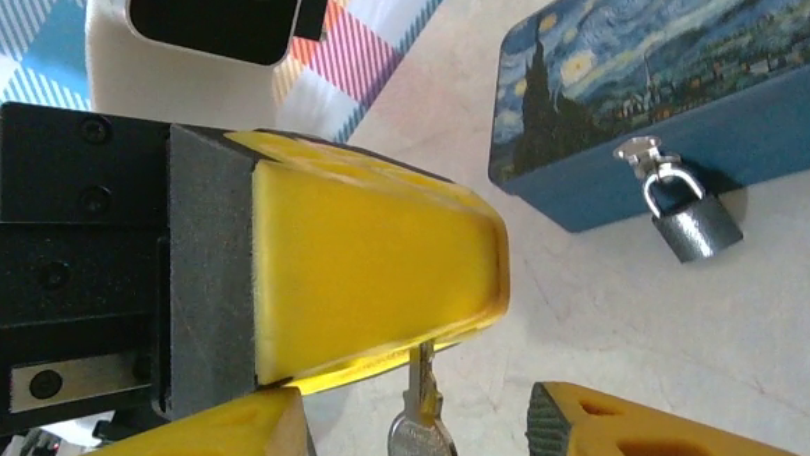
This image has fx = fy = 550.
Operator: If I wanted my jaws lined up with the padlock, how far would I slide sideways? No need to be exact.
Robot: 14 centimetres to the right.
